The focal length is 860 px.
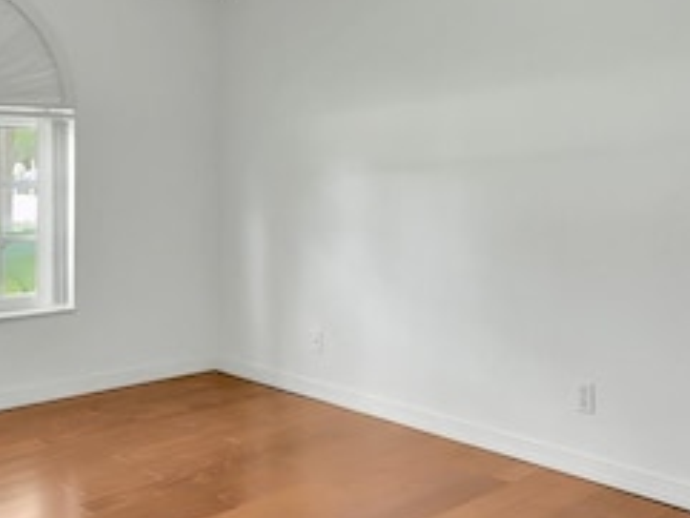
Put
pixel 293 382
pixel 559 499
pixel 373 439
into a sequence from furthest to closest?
1. pixel 293 382
2. pixel 373 439
3. pixel 559 499

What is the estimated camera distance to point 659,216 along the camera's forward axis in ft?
10.4

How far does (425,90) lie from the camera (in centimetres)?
392

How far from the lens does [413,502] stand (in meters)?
3.22

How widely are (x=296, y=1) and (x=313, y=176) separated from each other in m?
0.95

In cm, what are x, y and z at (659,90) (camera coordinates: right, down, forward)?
(116, -63, 314)

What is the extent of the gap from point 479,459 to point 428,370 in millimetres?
516

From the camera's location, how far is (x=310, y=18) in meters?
4.43

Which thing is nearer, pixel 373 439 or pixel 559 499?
pixel 559 499

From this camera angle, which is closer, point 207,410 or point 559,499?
point 559,499

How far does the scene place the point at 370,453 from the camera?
373 centimetres

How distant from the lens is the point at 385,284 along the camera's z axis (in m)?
4.20

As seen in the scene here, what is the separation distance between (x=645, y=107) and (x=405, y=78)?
121cm

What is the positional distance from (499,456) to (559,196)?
3.70ft

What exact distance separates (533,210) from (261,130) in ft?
5.99

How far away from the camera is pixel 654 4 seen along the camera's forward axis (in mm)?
3114

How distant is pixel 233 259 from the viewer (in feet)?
16.5

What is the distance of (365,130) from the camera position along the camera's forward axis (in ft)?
13.9

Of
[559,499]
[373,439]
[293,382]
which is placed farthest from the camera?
[293,382]

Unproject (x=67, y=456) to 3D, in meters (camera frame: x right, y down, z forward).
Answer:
(-1.16, 0.81, 3.64)

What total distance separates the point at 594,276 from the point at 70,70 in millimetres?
2777

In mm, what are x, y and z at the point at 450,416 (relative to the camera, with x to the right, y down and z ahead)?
(473, 692, 3942)
